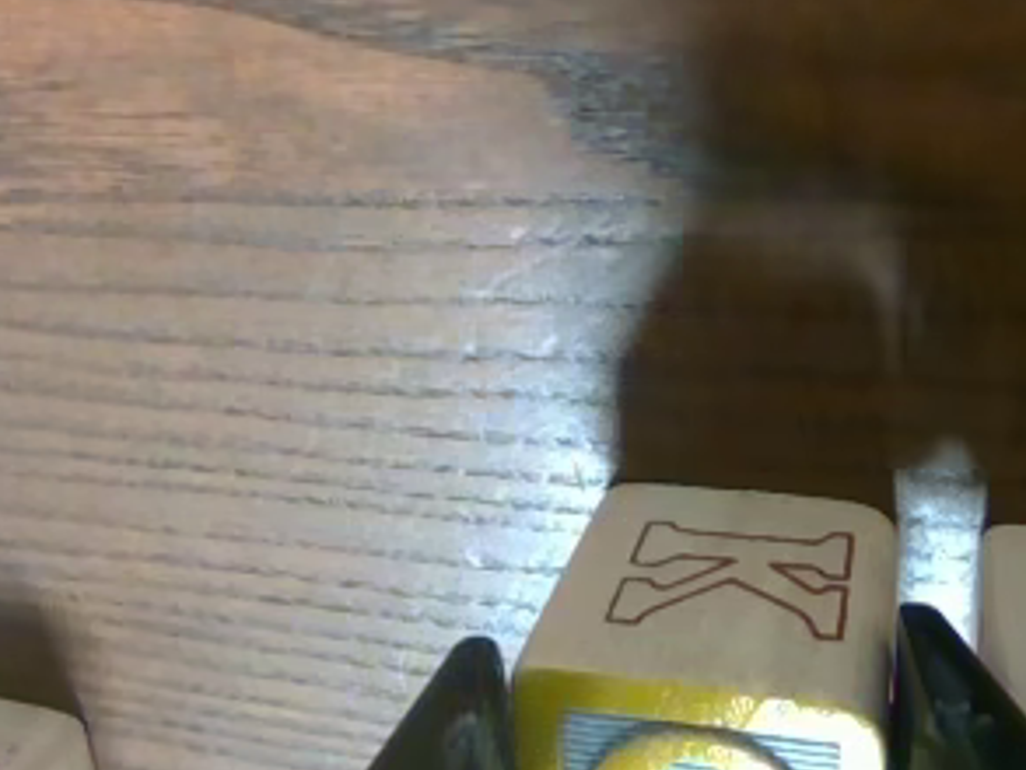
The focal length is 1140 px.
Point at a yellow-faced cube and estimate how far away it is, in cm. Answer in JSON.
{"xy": [709, 645], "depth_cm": 8.9}
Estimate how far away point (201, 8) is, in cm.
11.0
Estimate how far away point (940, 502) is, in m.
0.111
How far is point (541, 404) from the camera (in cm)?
11.7
